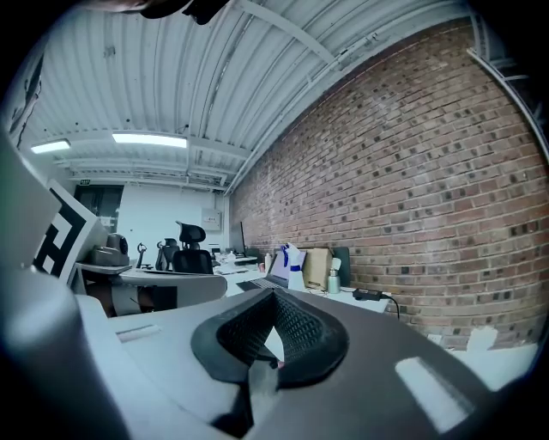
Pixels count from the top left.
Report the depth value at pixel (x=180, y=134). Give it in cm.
Roughly 148.6 cm.
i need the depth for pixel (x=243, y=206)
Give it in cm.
Around 234.9 cm.
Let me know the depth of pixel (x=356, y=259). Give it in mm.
It's roughly 722 mm from the lens.
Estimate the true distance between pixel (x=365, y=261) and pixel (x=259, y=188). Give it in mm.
Looks like 1586 mm.
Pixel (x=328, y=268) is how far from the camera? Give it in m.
It's 0.677 m away.
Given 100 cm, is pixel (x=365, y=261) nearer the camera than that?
Yes.
